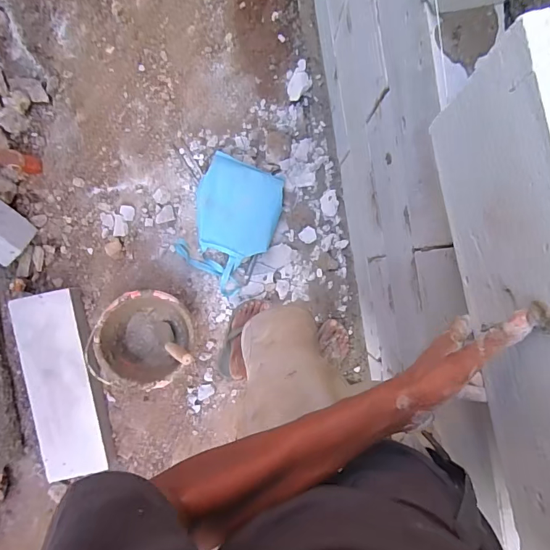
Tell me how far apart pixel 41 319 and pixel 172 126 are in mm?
710

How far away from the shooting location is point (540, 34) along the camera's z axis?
30.8 cm

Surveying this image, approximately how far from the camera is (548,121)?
304 millimetres

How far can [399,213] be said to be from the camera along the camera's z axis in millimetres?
781

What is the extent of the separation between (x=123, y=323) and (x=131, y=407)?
0.301 metres

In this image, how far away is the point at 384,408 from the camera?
0.385 meters

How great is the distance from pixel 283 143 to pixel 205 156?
0.250 metres

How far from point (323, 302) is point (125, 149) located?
793 millimetres

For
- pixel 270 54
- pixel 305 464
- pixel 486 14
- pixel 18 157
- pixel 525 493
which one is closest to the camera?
pixel 305 464

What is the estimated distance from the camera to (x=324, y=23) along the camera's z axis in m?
1.143

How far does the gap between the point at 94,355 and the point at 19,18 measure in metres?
1.025

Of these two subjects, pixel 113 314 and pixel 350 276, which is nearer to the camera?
pixel 113 314

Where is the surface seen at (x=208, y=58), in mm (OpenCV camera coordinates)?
(-204, -661, 1276)

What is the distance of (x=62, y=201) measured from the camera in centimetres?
129.6

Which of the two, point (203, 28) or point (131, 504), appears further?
point (203, 28)

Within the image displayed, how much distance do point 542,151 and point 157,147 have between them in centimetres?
117.8

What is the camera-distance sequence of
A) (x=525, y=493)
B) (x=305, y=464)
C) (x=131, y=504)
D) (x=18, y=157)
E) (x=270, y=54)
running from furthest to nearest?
(x=270, y=54)
(x=18, y=157)
(x=525, y=493)
(x=305, y=464)
(x=131, y=504)

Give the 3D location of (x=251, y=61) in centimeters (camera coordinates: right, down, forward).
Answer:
(-7.3, -65.7, 128.9)

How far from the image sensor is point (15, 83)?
4.090 ft

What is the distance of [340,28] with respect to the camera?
99.1 cm

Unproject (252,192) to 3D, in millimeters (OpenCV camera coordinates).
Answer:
(-70, -250, 1265)

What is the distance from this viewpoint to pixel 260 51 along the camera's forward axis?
4.223 feet
